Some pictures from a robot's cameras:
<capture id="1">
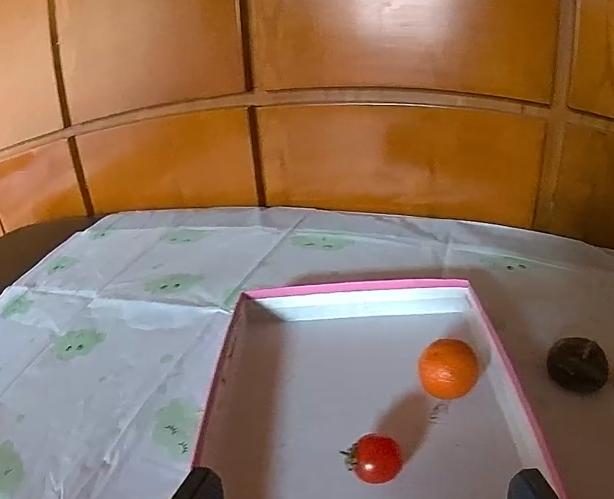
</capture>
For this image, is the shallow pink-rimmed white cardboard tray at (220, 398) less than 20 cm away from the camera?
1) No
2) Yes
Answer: 1
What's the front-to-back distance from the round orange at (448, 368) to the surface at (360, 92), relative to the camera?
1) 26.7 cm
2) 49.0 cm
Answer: 1
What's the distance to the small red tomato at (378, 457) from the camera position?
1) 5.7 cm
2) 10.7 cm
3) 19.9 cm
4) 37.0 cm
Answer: 3
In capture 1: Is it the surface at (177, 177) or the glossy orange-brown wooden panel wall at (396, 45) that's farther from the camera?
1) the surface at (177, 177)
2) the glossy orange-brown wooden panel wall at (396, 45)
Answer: 1
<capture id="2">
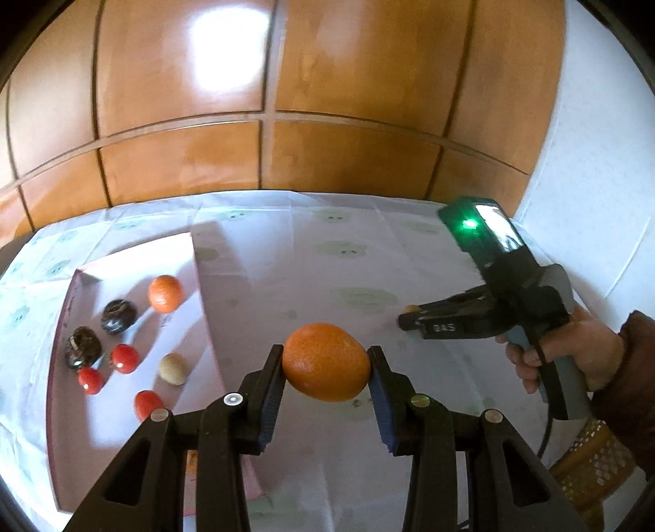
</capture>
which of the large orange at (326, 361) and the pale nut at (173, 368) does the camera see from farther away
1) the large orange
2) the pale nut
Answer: 2
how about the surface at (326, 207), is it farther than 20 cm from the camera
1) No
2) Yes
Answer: 2
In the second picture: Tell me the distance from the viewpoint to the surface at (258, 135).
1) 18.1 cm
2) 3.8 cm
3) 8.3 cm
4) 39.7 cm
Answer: 4
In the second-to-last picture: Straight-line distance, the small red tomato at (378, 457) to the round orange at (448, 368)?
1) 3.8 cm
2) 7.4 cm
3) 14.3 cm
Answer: 2
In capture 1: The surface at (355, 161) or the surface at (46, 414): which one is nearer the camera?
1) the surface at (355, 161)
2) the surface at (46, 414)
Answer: 2
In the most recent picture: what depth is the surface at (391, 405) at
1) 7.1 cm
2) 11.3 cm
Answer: 1
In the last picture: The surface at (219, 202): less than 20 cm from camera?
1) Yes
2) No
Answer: 2
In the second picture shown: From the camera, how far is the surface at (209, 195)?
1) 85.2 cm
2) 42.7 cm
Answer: 2
